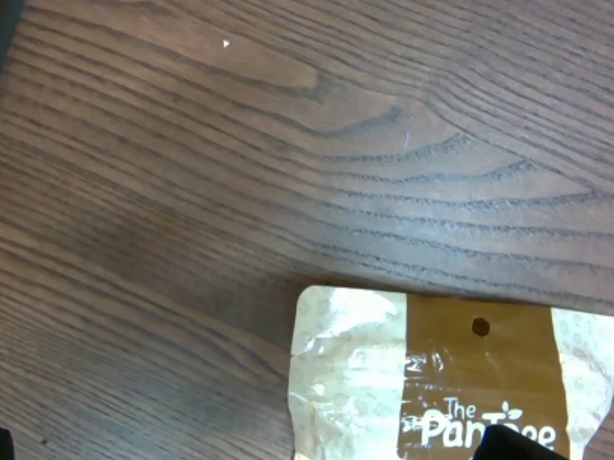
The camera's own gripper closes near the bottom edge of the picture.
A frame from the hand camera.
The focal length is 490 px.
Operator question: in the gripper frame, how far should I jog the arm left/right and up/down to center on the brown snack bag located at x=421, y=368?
right 7.2 cm, down 4.3 cm

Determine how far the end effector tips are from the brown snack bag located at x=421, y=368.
11.8 cm

